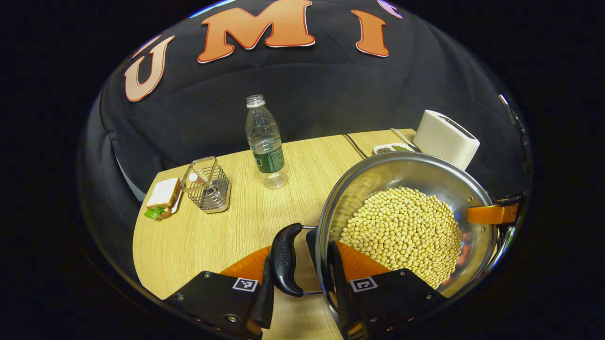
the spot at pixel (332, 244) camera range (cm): 12.3
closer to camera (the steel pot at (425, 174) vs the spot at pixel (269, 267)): spot at pixel (269, 267)
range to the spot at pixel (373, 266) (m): 0.077
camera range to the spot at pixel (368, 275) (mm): 66
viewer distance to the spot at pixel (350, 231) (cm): 17.1
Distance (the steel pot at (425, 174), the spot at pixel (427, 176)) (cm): 0.7
